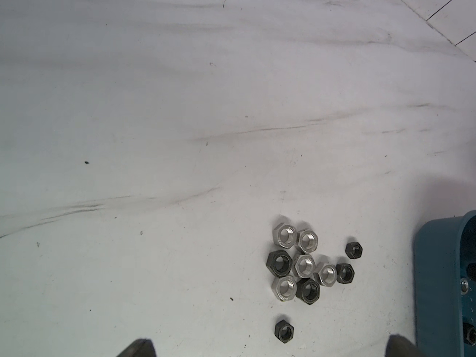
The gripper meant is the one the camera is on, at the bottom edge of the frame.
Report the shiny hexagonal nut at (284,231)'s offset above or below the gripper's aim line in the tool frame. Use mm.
down by 55
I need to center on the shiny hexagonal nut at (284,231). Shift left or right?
right
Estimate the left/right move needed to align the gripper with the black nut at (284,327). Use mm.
right by 25
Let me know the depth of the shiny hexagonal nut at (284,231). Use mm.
268
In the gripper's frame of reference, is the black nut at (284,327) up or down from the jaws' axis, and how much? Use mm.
down by 131
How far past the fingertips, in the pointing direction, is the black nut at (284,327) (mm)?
112
